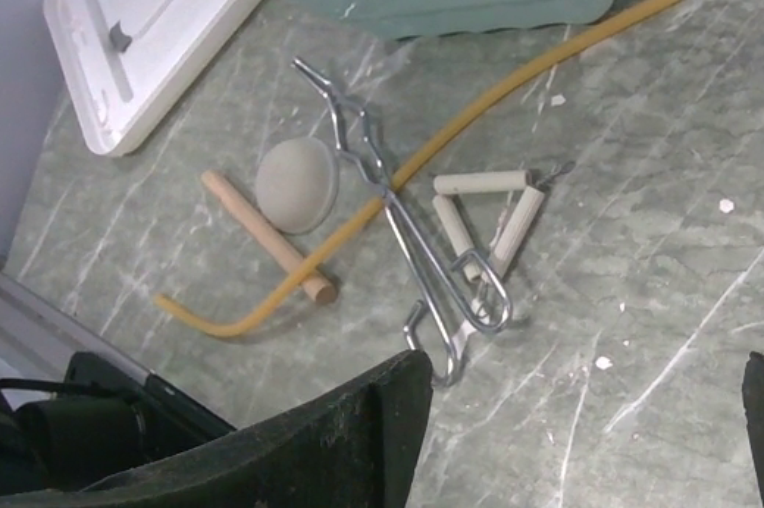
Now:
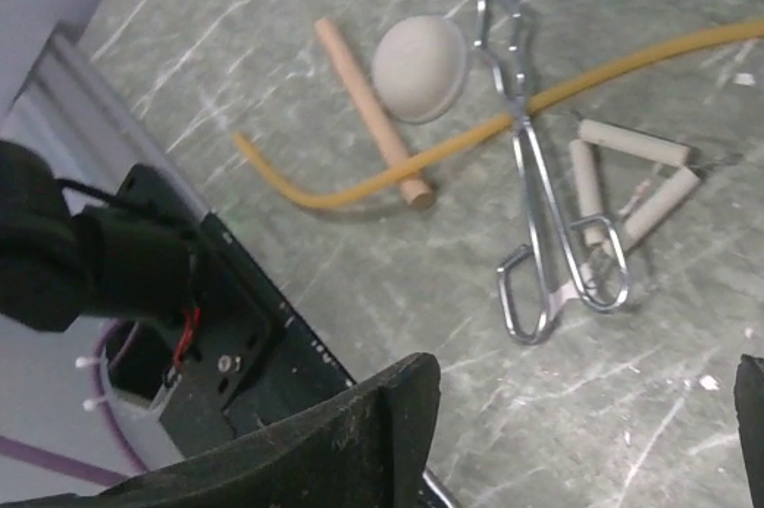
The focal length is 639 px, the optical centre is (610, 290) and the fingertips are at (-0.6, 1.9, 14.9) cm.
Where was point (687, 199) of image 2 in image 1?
[540, 214]
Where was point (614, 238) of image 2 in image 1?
[486, 266]
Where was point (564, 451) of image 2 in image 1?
[503, 471]
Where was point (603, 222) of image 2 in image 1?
[473, 255]
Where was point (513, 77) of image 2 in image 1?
[374, 164]
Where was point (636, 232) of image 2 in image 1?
[505, 255]
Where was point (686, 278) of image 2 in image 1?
[559, 279]
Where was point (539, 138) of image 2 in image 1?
[408, 207]
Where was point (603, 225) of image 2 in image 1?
[474, 258]
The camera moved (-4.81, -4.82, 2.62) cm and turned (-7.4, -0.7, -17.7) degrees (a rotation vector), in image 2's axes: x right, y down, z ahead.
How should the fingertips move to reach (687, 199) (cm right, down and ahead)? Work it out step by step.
In image 1: (540, 214)
Lens distortion: small
Without the rotation = (540, 214) rotated by (7.4, 0.7, 17.7) degrees = (586, 113)
Shift in x = 586 - 687 = -101 px
Pixels from centre = 586 - 610 = -24 px
Depth = (focal length * move right - pixels from centre * move ahead) / shift = (639 * (-4.81) - (-24) * 2.62) / (-101) = (-3073.59 - (-62.88)) / (-101) = -3010.71 / (-101) = 29.8 cm
Right of the camera = (x - centre x) * depth / focal length = (687 - 610) * 29.8 / 639 = 3.6 cm
Down from the camera = (y - centre y) * depth / focal length = (199 - 290) * 29.8 / 639 = -4.2 cm
From the fingertips = (right, down, depth) - fingertips = (3.6, -4.2, 29.8) - (-0.6, 1.9, 14.9) = (4.2, -6.1, 14.9) cm
Between the fingers? no
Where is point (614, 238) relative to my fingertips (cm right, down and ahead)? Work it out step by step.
In image 1: (486, 266)
Lens distortion: small
Without the rotation = (486, 266) rotated by (7.4, 0.7, 17.7) degrees = (518, 148)
Shift in x = 518 - 614 = -96 px
Pixels from centre = 518 - 610 = -92 px
Depth = (focal length * move right - pixels from centre * move ahead) / shift = (639 * (-4.81) - (-92) * 2.62) / (-96) = (-3073.59 - (-241.04)) / (-96) = -2832.55 / (-96) = 29.5 cm
Right of the camera = (x - centre x) * depth / focal length = (614 - 610) * 29.5 / 639 = 0.2 cm
Down from the camera = (y - centre y) * depth / focal length = (238 - 290) * 29.5 / 639 = -2.4 cm
From the fingertips = (right, down, depth) - fingertips = (0.2, -2.4, 29.5) - (-0.6, 1.9, 14.9) = (0.8, -4.3, 14.6) cm
Between the fingers? no
